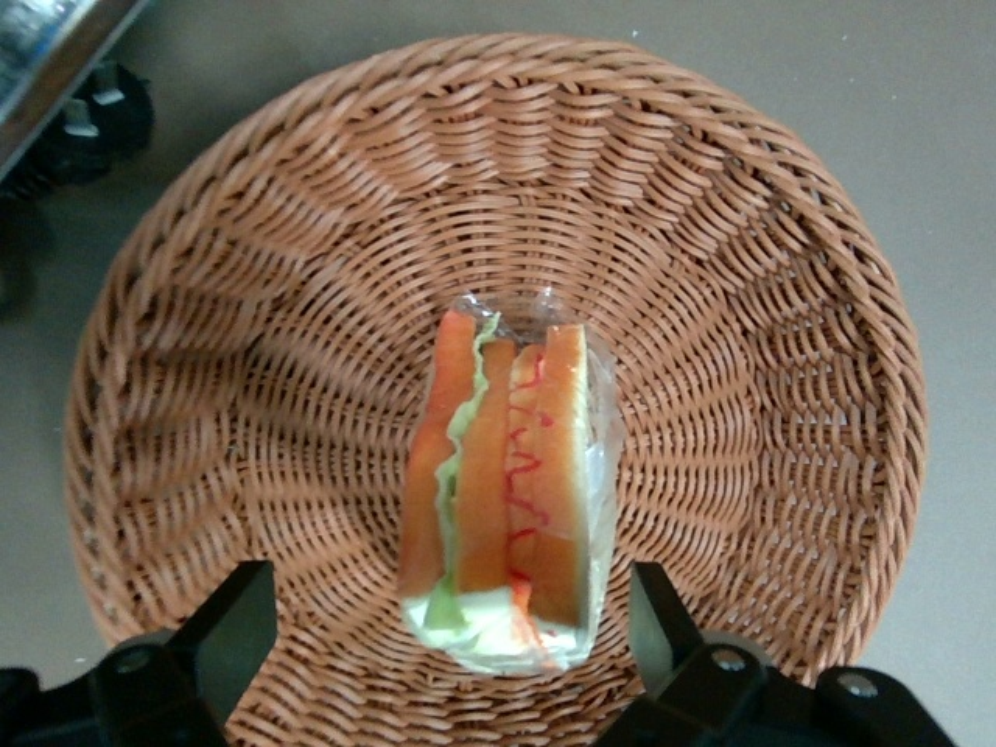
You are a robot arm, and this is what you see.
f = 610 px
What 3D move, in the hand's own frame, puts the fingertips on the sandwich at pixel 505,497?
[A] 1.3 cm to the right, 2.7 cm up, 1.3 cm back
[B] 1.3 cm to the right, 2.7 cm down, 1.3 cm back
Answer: A
